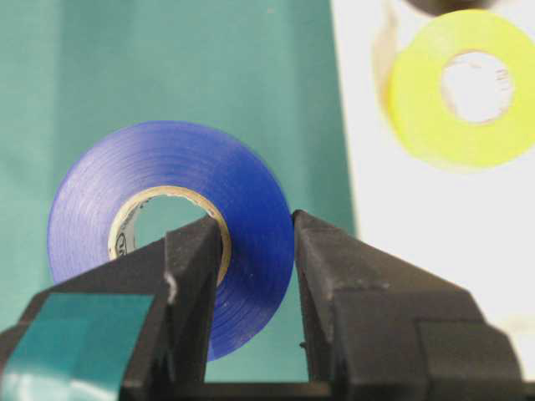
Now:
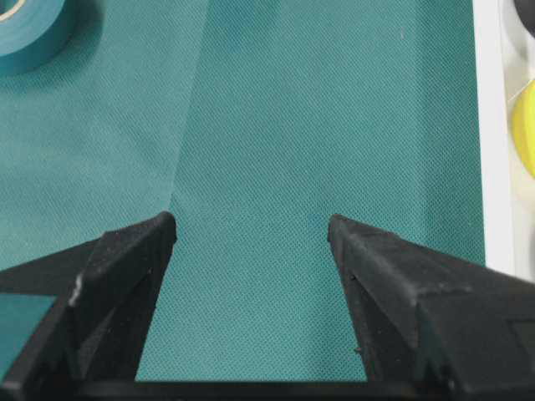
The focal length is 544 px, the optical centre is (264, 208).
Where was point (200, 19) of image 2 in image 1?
[55, 17]
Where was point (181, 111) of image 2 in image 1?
[49, 119]
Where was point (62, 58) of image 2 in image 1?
out of view
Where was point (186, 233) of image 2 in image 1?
hidden
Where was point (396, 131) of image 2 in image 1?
[273, 114]
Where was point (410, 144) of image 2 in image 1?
[289, 125]
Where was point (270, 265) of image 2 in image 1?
hidden
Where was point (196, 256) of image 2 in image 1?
hidden
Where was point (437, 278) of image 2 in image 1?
on the gripper
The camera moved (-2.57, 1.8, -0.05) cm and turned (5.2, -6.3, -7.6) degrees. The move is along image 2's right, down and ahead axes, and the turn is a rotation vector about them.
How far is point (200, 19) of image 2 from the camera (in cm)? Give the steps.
Match in image 1: (55, 17)
Lens distortion: small
With the camera's turn undone = (55, 17) rotated by (-5.2, 6.3, 7.6) degrees = (148, 56)
Parallax in x = 148 - 200 = -52 px
Pixels from centre = 148 - 264 = -116 px
Depth = (focal length * move right - pixels from centre * move ahead) / parallax = (544 * (-2.57) - (-116) * (-0.05)) / (-52) = (-1398.08 - 5.8) / (-52) = -1403.88 / (-52) = 27.0 cm
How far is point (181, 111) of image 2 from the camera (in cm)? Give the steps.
Match in image 1: (49, 119)
Lens distortion: small
With the camera's turn undone = (49, 119) rotated by (-5.2, 6.3, 7.6) degrees = (127, 149)
Parallax in x = 127 - 181 = -54 px
Pixels from centre = 127 - 264 = -137 px
Depth = (focal length * move right - pixels from centre * move ahead) / parallax = (544 * (-2.57) - (-137) * (-0.05)) / (-54) = (-1398.08 - 6.85) / (-54) = -1404.93 / (-54) = 26.0 cm
